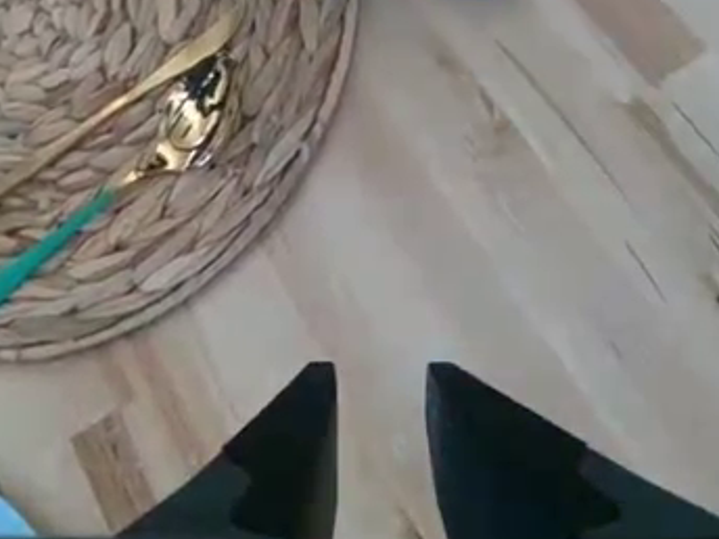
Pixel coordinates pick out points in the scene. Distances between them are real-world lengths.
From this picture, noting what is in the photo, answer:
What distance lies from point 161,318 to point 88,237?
5.8 cm

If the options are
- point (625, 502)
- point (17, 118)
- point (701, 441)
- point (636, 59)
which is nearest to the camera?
point (625, 502)

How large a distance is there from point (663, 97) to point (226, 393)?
0.237 metres

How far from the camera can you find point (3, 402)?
1.119 ft

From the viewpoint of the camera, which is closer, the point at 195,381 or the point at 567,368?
the point at 567,368

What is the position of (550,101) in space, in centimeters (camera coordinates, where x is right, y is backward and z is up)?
(8.6, -31.5, 7.6)

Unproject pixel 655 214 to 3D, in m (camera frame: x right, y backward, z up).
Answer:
(0.125, -0.294, 0.023)

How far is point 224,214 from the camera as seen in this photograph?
1.080 ft

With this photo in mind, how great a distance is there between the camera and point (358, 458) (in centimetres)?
29.9

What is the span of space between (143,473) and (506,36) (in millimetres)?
270

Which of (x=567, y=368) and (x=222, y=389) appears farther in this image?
(x=222, y=389)

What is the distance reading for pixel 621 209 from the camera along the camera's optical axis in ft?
0.976

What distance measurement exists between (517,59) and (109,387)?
25.2 centimetres

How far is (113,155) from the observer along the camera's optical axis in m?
0.347

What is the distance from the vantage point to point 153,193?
338 mm

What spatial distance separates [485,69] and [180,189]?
15.8 cm

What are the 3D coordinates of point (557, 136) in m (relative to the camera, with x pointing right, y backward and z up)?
(0.088, -0.311, 0.059)

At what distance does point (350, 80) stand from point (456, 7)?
0.062 metres

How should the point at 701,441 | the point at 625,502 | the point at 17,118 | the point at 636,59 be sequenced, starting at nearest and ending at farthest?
the point at 625,502 < the point at 701,441 < the point at 636,59 < the point at 17,118

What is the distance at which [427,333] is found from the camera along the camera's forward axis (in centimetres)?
30.4

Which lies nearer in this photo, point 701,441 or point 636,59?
point 701,441

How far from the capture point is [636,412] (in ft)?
0.915

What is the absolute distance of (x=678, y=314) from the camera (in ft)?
0.930
